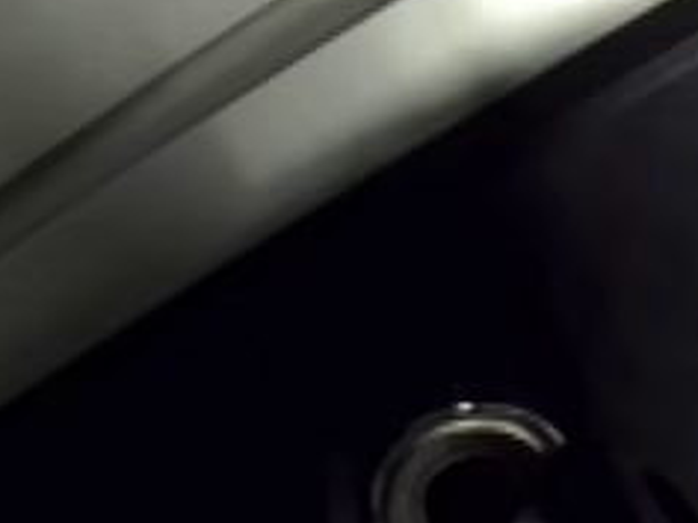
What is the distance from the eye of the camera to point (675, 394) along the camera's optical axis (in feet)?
0.598

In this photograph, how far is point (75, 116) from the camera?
0.540 ft

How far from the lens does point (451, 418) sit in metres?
0.176

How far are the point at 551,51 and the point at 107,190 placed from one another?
70 mm

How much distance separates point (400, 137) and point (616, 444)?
63 mm

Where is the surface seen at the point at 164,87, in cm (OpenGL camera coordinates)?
(-2.7, 2.6, -16.9)

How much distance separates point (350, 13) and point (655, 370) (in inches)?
2.95

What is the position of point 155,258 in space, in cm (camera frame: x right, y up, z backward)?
(-3.0, 0.1, -17.4)

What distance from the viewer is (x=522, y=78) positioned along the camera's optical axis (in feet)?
0.550

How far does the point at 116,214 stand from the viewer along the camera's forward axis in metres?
0.172

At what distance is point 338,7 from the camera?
0.545 feet

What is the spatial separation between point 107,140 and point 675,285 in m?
0.091

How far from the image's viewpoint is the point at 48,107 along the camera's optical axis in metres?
0.164

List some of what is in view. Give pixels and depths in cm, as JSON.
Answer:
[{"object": "housing", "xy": [566, 258], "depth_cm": 17.3}, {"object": "bearing", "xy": [471, 491], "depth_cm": 18.2}]

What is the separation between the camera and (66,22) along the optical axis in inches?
6.29
